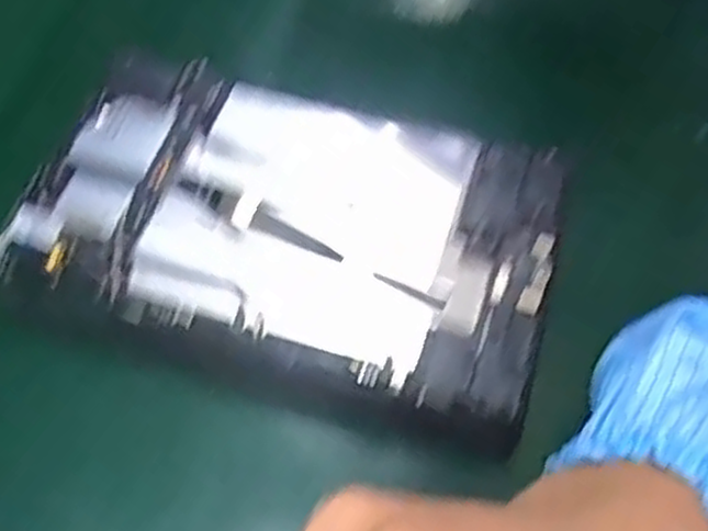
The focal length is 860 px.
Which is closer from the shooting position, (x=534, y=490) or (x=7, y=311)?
(x=534, y=490)

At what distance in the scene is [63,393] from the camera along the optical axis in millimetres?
365

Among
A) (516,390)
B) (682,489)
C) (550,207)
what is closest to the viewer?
(682,489)

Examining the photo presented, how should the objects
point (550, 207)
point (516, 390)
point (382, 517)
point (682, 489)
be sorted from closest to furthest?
point (382, 517)
point (682, 489)
point (516, 390)
point (550, 207)

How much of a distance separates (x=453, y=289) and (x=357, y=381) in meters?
0.06

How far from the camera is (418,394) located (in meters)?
0.36

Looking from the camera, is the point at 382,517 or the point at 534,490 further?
the point at 534,490

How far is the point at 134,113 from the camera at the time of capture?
431mm

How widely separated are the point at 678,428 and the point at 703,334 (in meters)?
0.04

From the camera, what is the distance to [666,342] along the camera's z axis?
11.95 inches

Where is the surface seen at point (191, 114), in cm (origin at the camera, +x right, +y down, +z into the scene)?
(-8.2, -7.6, 43.8)

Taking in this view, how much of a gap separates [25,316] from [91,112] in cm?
11.7

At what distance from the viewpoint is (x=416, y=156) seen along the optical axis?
0.43 metres

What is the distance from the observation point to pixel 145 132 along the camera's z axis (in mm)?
426

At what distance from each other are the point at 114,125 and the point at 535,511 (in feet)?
0.92

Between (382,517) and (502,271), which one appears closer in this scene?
(382,517)

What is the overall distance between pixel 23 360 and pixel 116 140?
11.8 centimetres

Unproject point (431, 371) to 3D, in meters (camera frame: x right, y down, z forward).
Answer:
(0.032, 0.044, 0.359)

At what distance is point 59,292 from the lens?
37.7 centimetres

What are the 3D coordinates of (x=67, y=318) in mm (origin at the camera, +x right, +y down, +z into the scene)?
(-127, 23, 375)

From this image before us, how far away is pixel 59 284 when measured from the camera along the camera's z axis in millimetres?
378

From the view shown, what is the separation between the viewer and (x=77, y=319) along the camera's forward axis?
1.229 ft

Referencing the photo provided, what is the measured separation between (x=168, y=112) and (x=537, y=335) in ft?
0.69
